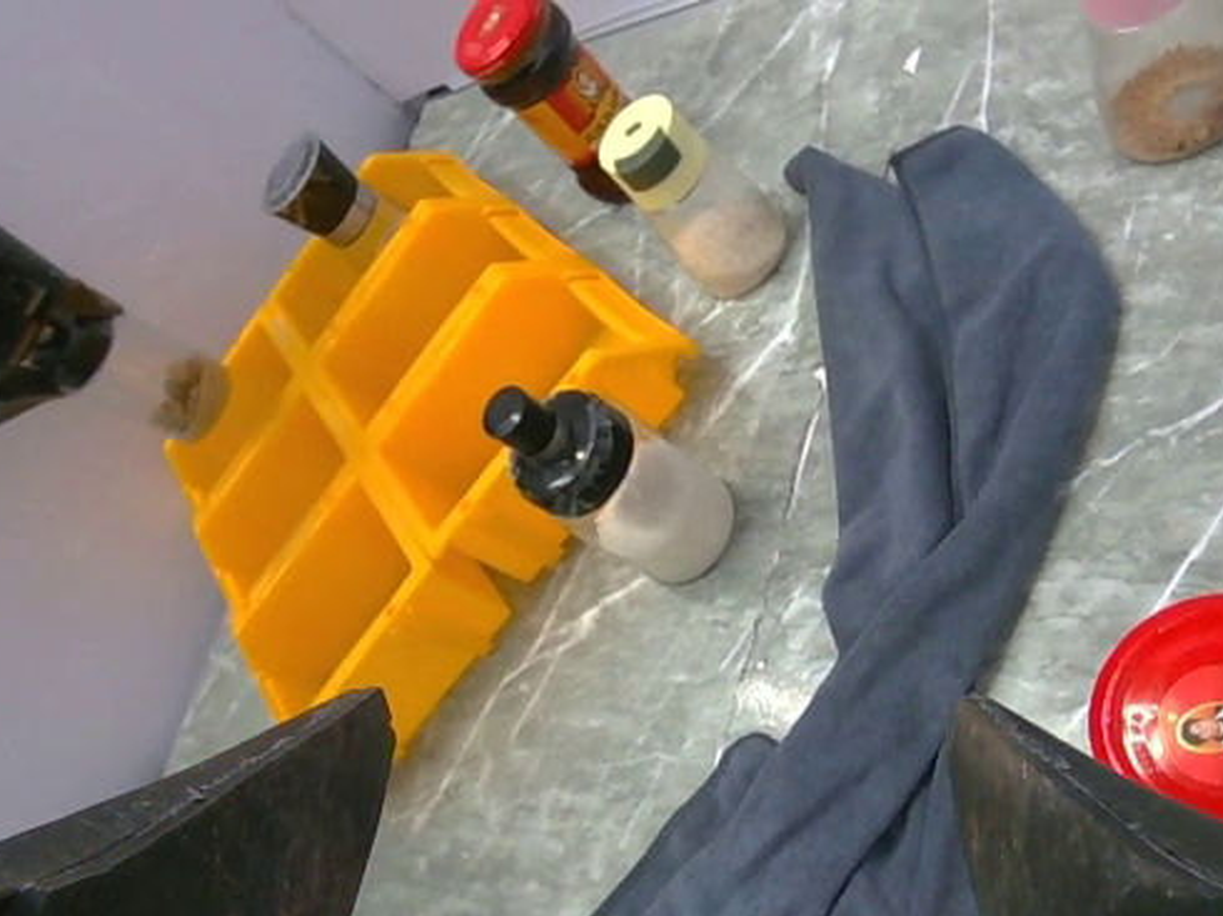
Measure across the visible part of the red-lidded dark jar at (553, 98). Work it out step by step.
Actual size ≈ 5.3 cm
Opposite edges: (530, 123), (593, 59)
Size in the image = sqrt((593 - 530)^2 + (123 - 59)^2) = 90 px
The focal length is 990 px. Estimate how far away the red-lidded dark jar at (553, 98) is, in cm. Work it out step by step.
Distance from the camera = focal length * actual size / size in the image = 990 * 5.3 / 90 = 58.3 cm
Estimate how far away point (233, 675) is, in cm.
75.1
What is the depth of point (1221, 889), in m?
0.07
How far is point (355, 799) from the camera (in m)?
0.14
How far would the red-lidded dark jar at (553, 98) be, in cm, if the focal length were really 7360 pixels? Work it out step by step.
Distance from the camera = focal length * actual size / size in the image = 7360 * 5.3 / 90 = 433.4 cm
